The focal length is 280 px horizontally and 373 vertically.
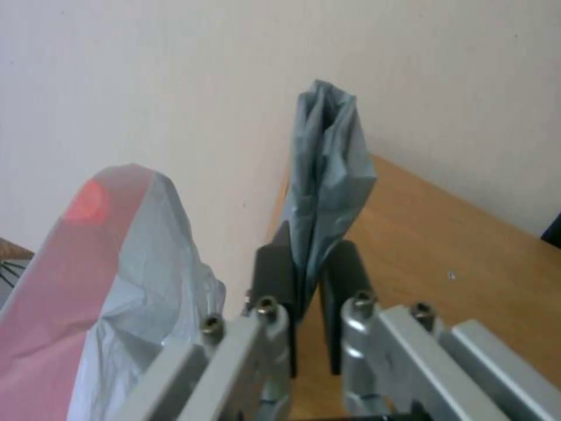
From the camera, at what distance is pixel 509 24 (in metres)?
0.36

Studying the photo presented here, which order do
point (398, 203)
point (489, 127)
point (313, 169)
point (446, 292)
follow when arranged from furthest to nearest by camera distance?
point (489, 127), point (398, 203), point (446, 292), point (313, 169)

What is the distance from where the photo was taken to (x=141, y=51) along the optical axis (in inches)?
16.14

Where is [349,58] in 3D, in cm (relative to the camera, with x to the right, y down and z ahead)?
(9.4, -15.7, 38.6)

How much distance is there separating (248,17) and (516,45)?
13.79 inches

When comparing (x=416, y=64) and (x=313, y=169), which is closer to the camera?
(x=313, y=169)

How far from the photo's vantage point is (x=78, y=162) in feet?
1.61

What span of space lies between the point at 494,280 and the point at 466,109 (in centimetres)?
20.1

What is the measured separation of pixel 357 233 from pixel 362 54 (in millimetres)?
218

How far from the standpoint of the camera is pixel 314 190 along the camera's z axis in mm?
108

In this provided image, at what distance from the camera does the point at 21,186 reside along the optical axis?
52.6 cm

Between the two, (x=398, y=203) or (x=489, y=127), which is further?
(x=489, y=127)

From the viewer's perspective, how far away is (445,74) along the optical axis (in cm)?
38.3

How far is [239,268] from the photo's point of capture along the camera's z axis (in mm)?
541

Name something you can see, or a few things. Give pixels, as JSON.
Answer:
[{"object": "bag", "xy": [331, 158]}]

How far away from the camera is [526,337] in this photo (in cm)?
24.6

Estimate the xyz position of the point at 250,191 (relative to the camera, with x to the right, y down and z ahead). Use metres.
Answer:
(-0.050, -0.026, 0.477)

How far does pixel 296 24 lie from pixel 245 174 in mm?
185
